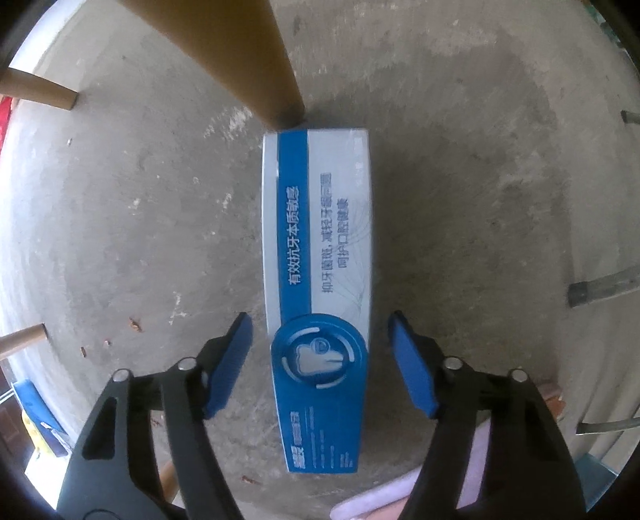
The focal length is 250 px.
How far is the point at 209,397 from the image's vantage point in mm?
63

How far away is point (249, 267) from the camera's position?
0.416 ft

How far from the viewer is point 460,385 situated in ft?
0.204

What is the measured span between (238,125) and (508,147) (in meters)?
0.167

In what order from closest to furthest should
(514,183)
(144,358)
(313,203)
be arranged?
(313,203), (514,183), (144,358)

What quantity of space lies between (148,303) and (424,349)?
6.39 inches

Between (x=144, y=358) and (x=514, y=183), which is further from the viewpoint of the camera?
(x=144, y=358)

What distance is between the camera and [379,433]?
0.137 metres

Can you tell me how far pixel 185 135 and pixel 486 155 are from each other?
0.599 ft

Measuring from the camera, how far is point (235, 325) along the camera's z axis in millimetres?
104

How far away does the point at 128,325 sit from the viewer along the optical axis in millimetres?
136

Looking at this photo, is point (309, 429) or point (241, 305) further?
point (241, 305)

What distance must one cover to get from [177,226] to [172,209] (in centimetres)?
1.2

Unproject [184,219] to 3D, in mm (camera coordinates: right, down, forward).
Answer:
(-79, -21, 126)

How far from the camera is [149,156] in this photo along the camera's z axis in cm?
12.4

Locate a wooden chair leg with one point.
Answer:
(256, 67)

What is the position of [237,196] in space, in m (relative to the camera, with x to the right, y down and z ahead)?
(-0.045, -0.031, 0.124)

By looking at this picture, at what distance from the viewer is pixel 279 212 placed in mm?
92
